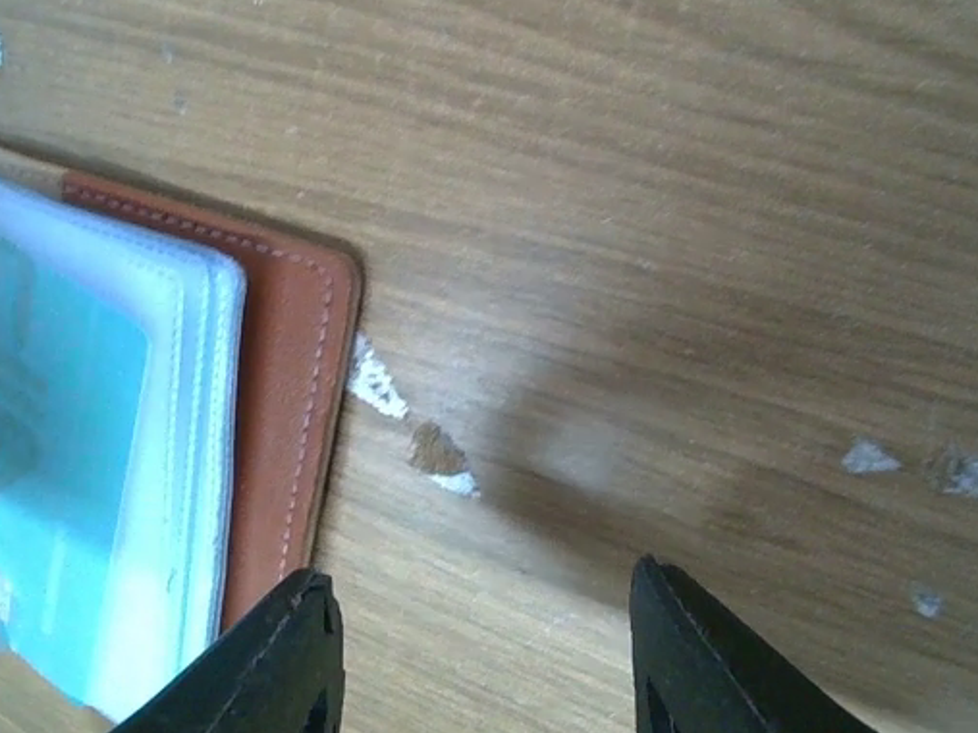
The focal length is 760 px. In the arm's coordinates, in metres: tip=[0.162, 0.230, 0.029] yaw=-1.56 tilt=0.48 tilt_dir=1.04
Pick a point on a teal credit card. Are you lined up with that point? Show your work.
Teal credit card: at (37, 375)
Where the gripper would land: (540, 542)
Error right in the picture ≈ -0.088 m
Error up in the picture ≈ 0.021 m
Picture right, in the arm's axes = (cos(yaw), sin(yaw)) = (cos(-1.56), sin(-1.56)) = (0.011, -1.000)
Picture up, in the arm's axes = (-sin(yaw), cos(yaw)) = (1.000, 0.011)
Move = error right × picture right + error up × picture up = -0.088 × (0.011, -1.000) + 0.021 × (1.000, 0.011) = (0.020, 0.088) m
Target = tip + move = (0.162, 0.230) + (0.020, 0.088) = (0.182, 0.318) m
Length of the move = √(0.020² + 0.088²) = 0.090 m
Lined up (within 0.02 m)? 0.090 ≥ 0.02, so no
